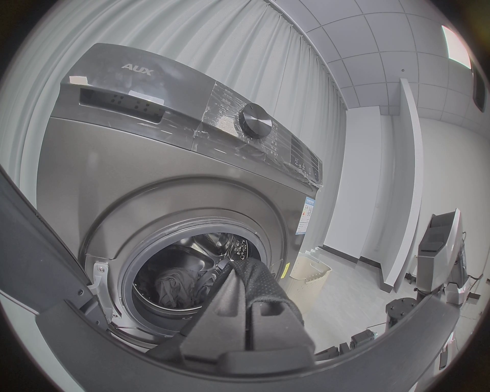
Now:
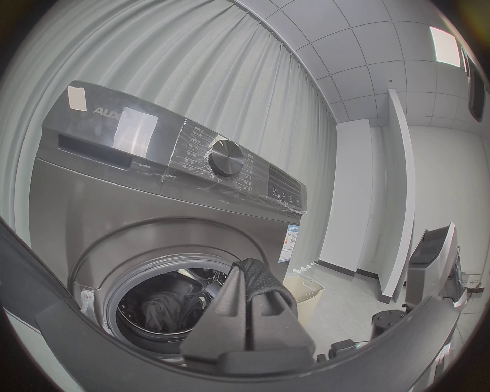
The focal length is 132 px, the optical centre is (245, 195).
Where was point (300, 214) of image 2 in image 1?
[317, 188]
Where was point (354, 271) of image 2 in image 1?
[358, 258]
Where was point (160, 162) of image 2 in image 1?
[193, 117]
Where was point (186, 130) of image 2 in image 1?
[217, 91]
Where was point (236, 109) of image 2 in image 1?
[247, 88]
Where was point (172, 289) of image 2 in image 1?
[184, 265]
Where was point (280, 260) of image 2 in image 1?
[297, 232]
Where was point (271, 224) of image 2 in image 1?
[292, 193]
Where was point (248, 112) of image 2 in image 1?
[259, 92]
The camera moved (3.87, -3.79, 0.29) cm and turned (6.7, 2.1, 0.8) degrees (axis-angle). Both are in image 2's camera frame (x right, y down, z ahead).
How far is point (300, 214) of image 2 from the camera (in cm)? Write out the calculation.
In image 1: (317, 188)
Lens distortion: too large to triangulate
Depth by eye ≈ 38.1 cm
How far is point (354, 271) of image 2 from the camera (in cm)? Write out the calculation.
In image 1: (358, 258)
Lens distortion: too large to triangulate
Depth by eye ≈ 158.9 cm
